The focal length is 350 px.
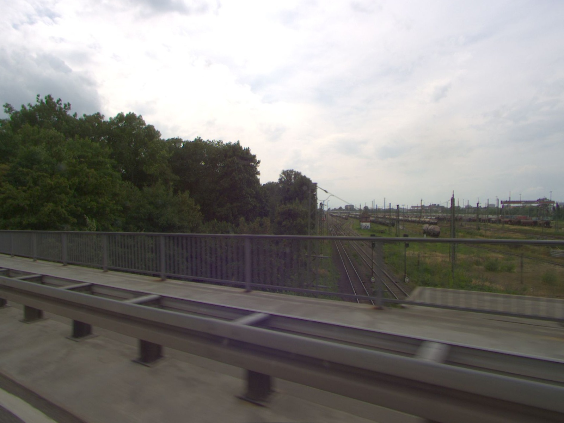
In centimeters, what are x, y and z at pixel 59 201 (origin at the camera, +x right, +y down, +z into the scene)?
(-1545, -70, 2380)

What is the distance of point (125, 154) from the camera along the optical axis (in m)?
46.5

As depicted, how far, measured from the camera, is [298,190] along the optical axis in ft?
235

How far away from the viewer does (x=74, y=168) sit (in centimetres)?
2697

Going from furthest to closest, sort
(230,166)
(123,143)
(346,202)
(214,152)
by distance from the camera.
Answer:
(214,152) > (230,166) > (123,143) > (346,202)

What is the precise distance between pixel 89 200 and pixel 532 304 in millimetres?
38580

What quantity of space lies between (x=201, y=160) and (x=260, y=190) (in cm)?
1340

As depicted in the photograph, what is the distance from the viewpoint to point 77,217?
27.5 metres

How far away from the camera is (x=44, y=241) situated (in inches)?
434

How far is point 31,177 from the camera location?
75.2 feet

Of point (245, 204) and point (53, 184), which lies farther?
point (245, 204)

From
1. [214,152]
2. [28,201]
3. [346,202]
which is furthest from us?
[214,152]

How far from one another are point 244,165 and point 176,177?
11.6 metres

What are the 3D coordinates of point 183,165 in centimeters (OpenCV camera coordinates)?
(-1794, -808, 6249)

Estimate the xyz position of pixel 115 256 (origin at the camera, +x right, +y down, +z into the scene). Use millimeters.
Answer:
(-4153, 1088, 8526)

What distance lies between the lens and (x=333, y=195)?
16.9 m

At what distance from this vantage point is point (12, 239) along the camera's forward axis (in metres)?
13.1

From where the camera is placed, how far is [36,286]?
3989 mm

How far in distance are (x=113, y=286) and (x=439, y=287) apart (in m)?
44.0

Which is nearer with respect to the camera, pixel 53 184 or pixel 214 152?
pixel 53 184

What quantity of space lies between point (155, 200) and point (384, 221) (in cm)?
2647

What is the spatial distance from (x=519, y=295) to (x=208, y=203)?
42238 millimetres
